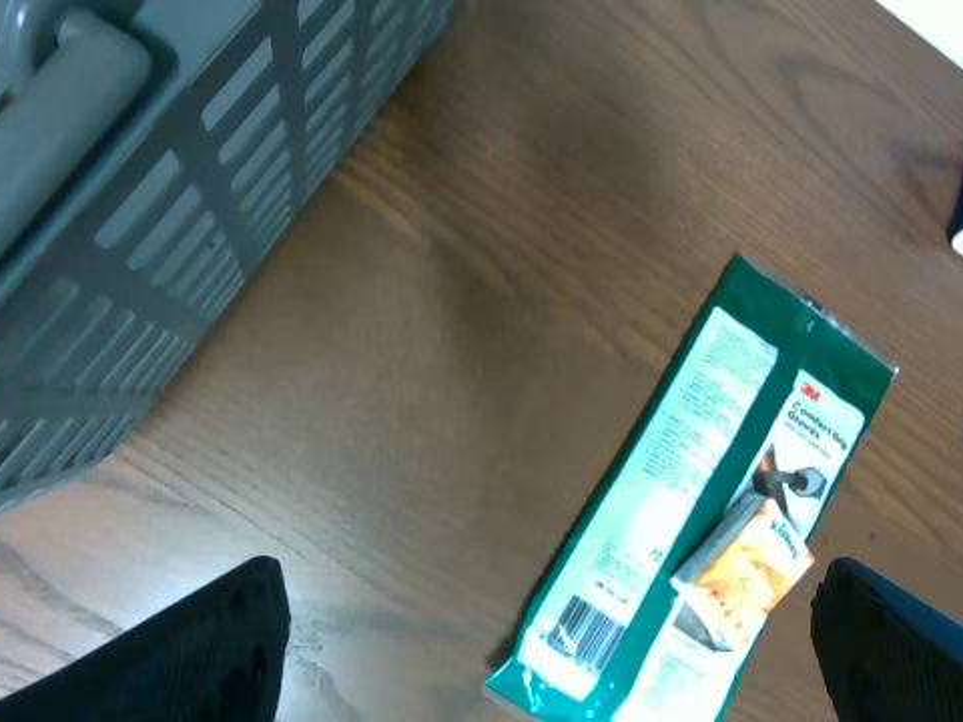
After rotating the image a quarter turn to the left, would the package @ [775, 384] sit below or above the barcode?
above
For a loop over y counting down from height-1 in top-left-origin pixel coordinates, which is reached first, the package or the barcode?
the barcode
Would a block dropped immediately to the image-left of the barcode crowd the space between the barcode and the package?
no
